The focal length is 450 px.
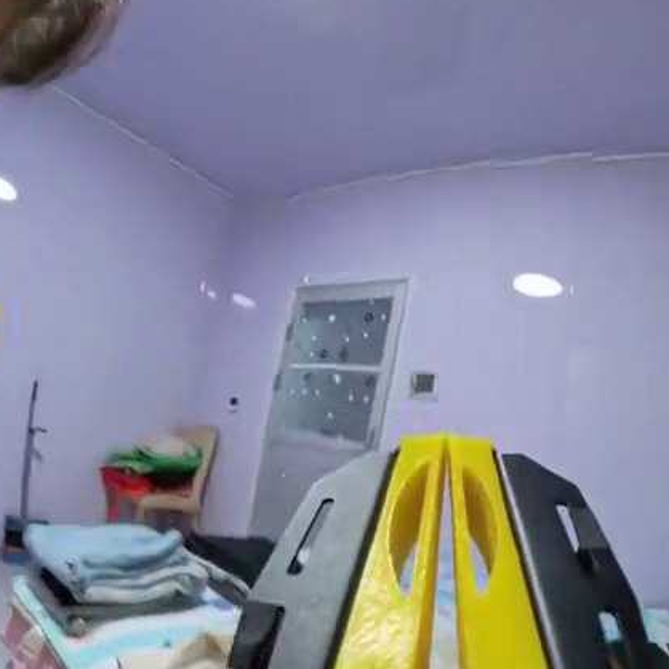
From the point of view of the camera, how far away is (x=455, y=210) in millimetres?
2401

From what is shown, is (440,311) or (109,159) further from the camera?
(109,159)

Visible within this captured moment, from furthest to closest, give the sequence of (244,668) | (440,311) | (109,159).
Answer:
1. (109,159)
2. (440,311)
3. (244,668)

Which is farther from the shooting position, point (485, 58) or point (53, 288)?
point (53, 288)

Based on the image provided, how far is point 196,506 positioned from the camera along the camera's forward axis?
2.694 m

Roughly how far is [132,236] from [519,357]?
2601 millimetres

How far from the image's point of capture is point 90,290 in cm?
277.6

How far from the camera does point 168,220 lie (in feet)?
10.673

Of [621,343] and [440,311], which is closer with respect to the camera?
[621,343]

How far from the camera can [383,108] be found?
7.712ft

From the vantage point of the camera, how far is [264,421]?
2756 mm

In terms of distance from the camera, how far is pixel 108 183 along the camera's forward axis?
289.7cm

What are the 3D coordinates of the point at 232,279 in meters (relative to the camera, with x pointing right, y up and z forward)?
(-0.762, 0.422, 3.433)

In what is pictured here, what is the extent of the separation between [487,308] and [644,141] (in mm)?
1176

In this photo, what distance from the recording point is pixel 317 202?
313.9cm

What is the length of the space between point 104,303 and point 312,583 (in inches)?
124.41

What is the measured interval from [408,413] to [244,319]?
1.506 meters

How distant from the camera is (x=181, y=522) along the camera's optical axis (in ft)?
8.851

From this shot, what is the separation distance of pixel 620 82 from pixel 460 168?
1028mm

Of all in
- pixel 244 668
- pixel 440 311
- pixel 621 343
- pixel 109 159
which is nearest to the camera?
pixel 244 668

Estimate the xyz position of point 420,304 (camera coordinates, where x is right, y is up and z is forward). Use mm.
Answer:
(433, 159, 2325)

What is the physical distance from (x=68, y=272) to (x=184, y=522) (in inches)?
67.64

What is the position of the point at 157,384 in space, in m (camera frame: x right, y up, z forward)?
(-1.233, -0.301, 3.077)
